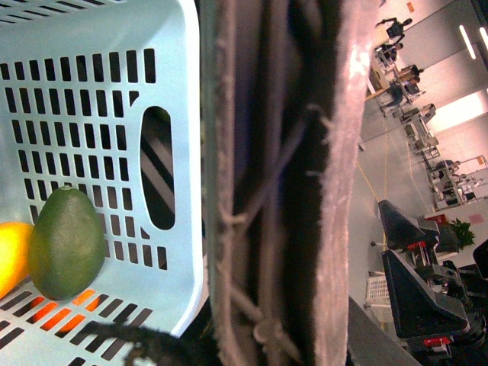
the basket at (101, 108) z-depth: 26.2 cm.
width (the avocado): 6.4 cm.
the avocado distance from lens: 25.5 cm.
